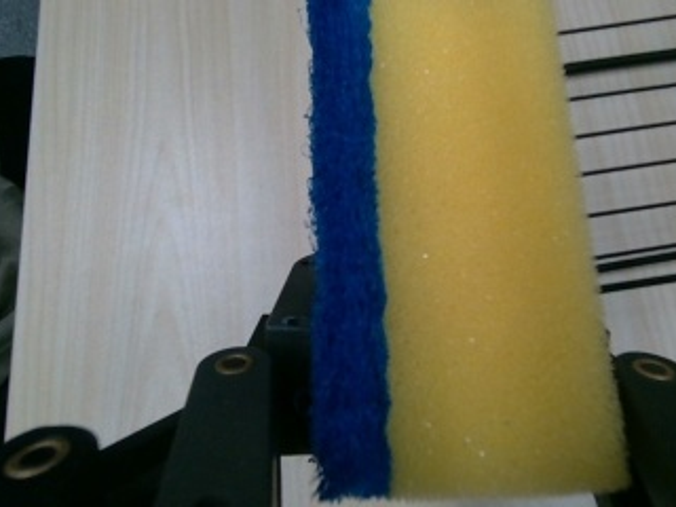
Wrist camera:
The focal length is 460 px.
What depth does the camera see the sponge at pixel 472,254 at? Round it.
0.06 metres
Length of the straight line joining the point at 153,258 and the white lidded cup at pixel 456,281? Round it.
I can't spot any white lidded cup.
